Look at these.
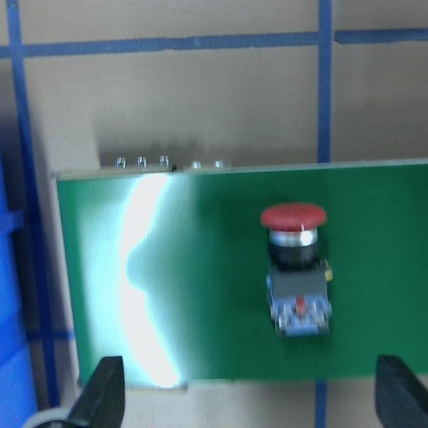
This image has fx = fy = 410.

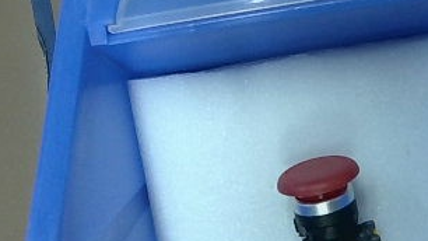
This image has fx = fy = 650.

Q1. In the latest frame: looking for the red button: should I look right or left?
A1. right

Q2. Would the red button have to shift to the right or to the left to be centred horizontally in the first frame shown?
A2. left

